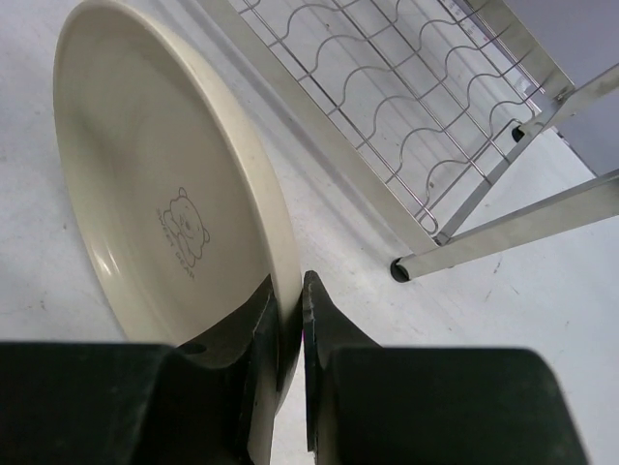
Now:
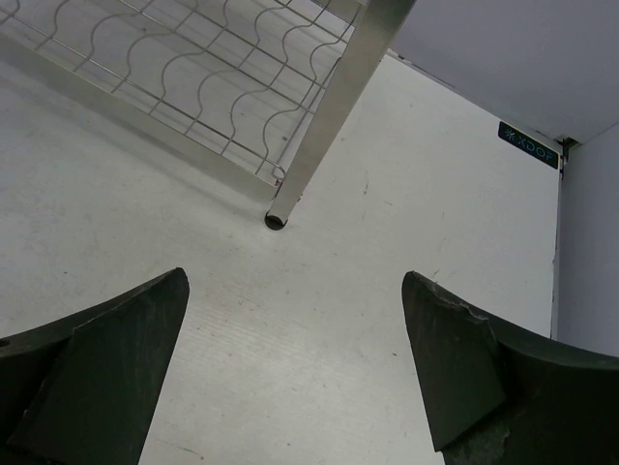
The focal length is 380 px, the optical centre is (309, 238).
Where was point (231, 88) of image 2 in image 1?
[404, 117]
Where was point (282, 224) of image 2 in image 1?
[408, 278]
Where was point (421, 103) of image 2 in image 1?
hidden
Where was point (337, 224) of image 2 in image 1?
[461, 299]
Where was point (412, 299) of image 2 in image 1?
on the gripper
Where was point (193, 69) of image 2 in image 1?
[374, 84]
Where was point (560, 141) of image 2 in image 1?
out of view
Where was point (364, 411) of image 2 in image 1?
out of view
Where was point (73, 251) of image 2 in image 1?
hidden
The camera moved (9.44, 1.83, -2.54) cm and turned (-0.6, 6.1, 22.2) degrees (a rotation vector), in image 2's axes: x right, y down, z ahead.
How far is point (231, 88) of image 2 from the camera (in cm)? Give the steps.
In image 1: (404, 117)
Lens distortion: small
With the camera's turn undone = (404, 117) rotated by (0.6, -6.1, -22.2) degrees = (311, 95)
Disparity in x = 311 - 231 = 80 px
Pixels from centre = 311 - 309 = 2 px
Depth = (focal length * move right - pixels from centre * move ahead) / disparity = (380 * 9.44 - 2 * (-2.54)) / 80 = (3587.2 - (-5.08)) / 80 = 3592.28 / 80 = 44.9 cm
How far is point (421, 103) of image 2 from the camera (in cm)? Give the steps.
In image 1: hidden, so can't triangulate
Depth: about 53.4 cm
